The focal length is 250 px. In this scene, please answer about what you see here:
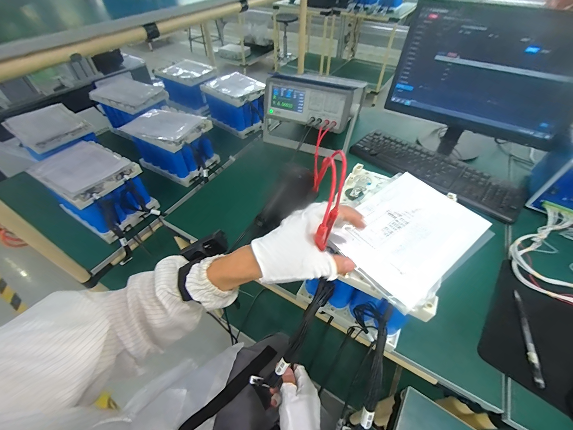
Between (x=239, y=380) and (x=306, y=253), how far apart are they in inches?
17.60

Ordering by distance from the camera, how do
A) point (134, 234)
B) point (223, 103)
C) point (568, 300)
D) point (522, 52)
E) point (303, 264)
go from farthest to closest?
point (223, 103)
point (134, 234)
point (522, 52)
point (568, 300)
point (303, 264)

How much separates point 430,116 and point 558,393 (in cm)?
67.7

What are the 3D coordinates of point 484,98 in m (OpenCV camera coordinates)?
(0.516, -0.302, 0.656)

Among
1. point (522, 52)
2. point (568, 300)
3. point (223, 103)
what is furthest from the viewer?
point (223, 103)

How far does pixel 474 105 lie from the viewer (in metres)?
0.67

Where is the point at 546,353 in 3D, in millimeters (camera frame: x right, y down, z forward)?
(418, 222, 404)

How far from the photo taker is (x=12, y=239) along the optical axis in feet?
4.64

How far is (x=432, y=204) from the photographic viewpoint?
398 mm

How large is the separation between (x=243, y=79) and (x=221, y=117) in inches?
7.68

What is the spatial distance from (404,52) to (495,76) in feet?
0.75

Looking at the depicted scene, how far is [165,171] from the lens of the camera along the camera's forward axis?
2.965 ft

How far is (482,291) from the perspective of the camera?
0.47 m

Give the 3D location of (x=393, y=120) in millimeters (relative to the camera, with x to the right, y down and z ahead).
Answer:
(386, -341, 913)

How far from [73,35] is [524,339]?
0.94 m

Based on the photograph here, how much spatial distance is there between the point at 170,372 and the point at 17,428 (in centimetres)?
48.1

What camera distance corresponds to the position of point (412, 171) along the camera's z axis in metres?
0.68

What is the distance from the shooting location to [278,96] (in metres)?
0.69

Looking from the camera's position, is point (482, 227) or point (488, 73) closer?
point (482, 227)

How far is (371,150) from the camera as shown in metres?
0.74

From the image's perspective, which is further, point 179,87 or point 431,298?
point 179,87

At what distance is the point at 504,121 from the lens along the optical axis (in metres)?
0.66
